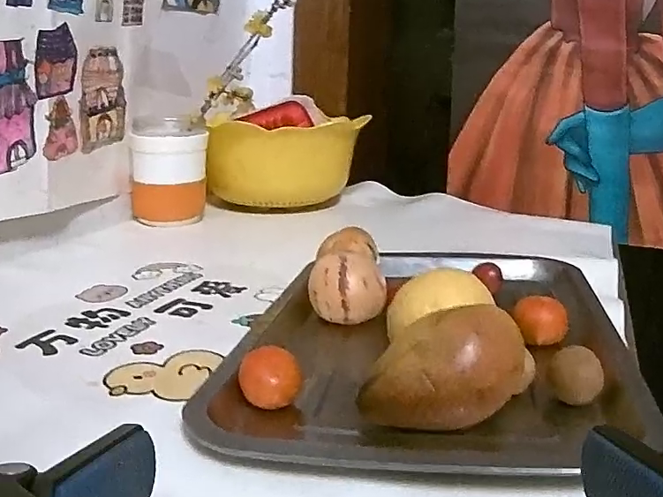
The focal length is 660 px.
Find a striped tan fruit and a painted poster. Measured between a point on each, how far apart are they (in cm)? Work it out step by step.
Striped tan fruit: at (345, 288), depth: about 40.5 cm
Painted poster: at (626, 17), depth: about 93.4 cm
Difference in the image plane: about 59.0 cm
Depth difference = 93.4 - 40.5 = 52.9 cm
Distance = sqrt(difference in the image plane^2 + depth difference^2) = sqrt(59.0^2 + 52.9^2) = 79.2 cm
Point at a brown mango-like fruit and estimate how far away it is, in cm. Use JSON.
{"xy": [445, 374], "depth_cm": 26.8}
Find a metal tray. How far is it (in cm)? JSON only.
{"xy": [613, 339], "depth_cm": 34.7}
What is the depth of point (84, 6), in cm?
55.3
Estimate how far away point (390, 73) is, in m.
1.040
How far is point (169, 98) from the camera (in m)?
0.727
